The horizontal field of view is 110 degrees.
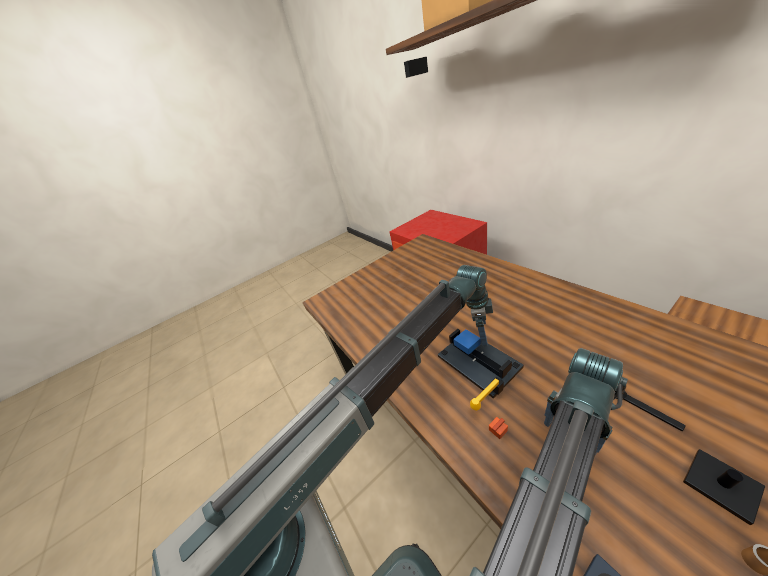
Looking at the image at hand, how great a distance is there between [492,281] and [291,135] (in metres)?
3.211

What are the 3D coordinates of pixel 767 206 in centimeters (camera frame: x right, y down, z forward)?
(146.4, -31.1, 103.1)

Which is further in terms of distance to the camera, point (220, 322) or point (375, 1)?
point (220, 322)

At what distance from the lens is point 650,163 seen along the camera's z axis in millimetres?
1225

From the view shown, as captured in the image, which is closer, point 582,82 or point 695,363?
point 695,363

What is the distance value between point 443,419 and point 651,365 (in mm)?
603

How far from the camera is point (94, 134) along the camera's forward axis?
7.821 ft

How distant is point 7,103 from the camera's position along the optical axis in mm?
2076

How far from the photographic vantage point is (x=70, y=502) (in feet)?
5.543

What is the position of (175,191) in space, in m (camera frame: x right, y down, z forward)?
(-2.198, -1.017, 2.847)

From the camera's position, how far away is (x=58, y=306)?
265.1cm

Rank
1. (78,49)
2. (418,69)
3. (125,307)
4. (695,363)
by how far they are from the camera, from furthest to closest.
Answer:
(125,307)
(78,49)
(418,69)
(695,363)

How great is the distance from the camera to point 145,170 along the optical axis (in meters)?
2.656

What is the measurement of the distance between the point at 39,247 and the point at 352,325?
328.0 centimetres

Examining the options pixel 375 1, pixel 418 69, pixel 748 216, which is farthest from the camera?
pixel 375 1

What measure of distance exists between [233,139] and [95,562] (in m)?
3.443

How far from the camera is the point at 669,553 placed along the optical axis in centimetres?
48.8

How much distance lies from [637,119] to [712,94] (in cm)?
21.4

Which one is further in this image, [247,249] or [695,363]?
[247,249]

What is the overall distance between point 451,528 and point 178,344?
115.35 inches

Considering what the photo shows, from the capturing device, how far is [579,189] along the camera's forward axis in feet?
4.920

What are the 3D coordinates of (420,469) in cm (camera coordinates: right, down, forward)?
(19.3, 95.8, 142.5)

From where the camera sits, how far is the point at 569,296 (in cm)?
102.8
